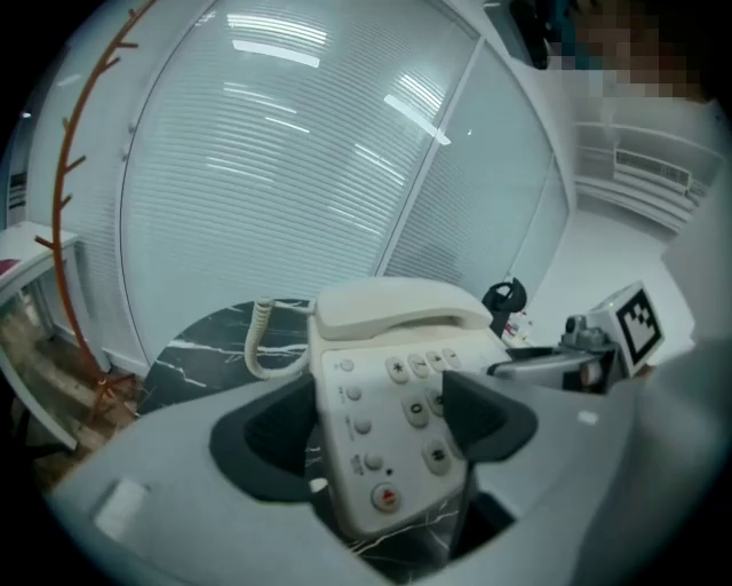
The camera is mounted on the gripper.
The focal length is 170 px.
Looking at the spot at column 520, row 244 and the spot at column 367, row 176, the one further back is the spot at column 520, row 244.
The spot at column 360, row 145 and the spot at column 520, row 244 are 144.4 centimetres apart.
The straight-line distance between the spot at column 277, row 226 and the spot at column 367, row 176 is 35.6 centimetres.
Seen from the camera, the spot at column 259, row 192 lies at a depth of 44.3 centimetres.
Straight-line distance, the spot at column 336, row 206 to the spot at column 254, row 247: 31.4 centimetres.
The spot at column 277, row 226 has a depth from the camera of 51.0 centimetres.
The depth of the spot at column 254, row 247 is 50.9 centimetres.
